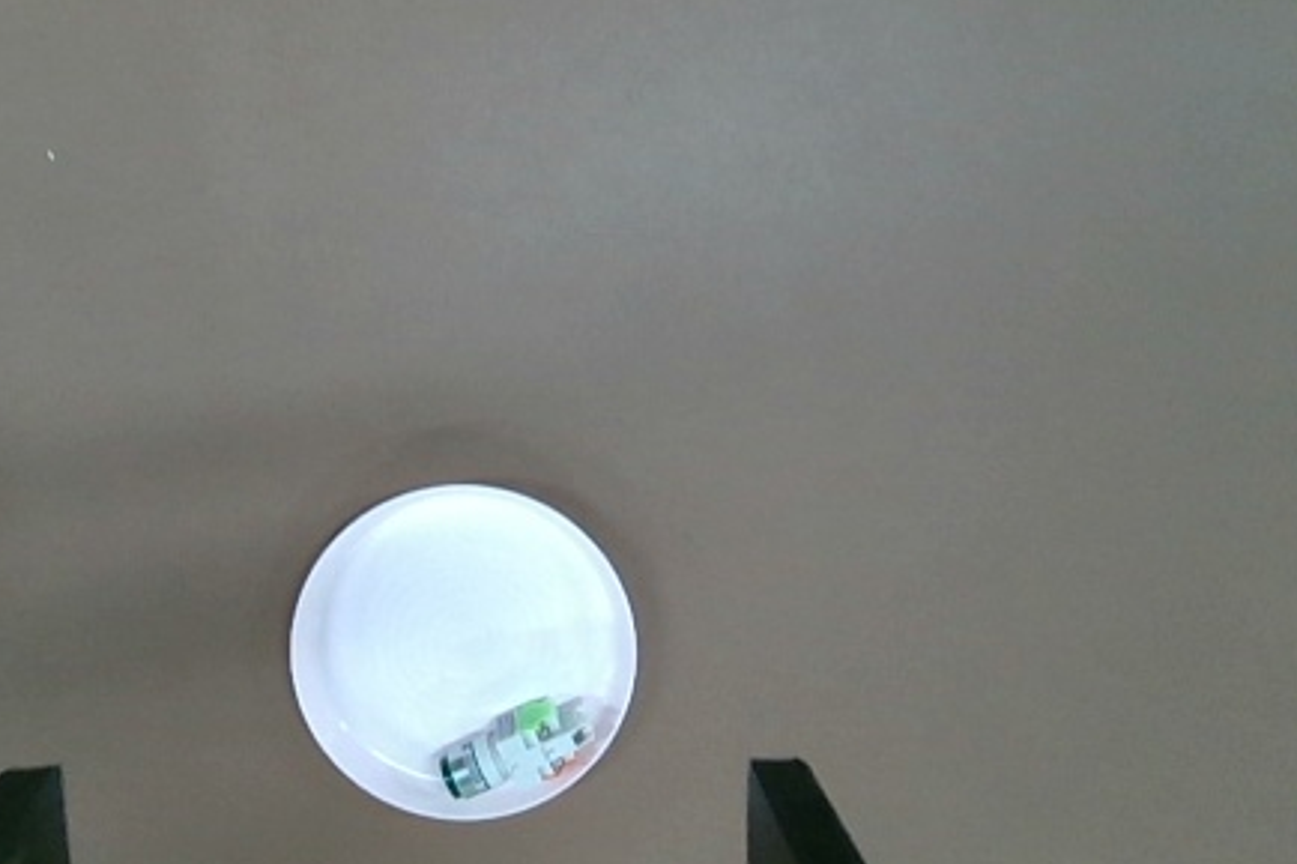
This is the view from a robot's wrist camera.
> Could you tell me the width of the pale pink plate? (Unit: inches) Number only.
7.3
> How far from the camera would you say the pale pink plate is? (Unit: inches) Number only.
24.6
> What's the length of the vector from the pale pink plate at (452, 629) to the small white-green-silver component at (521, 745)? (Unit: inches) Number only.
2.8
